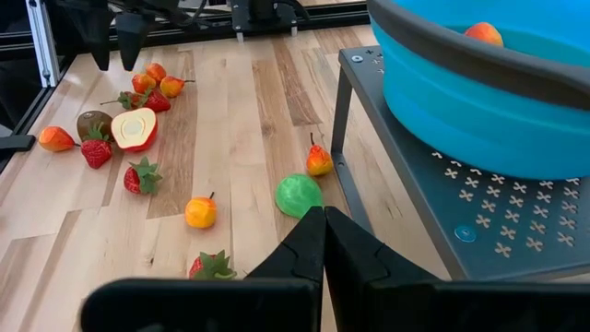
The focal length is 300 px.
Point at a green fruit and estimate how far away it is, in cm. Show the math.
Location: (298, 194)
Edge pixels: (277, 206), (317, 184)
Span in pixels = √((317 − 277)² + (206 − 184)²) = 46 px
True span ≈ 4.8 cm
Depth = focal length × true span / span in pixels = 300 × 4.8 / 46 = 31.3 cm
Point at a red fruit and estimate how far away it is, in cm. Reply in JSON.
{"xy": [97, 150], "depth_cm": 35.7}
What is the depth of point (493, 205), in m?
0.152
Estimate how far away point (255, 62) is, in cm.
53.1
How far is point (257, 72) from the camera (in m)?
0.507
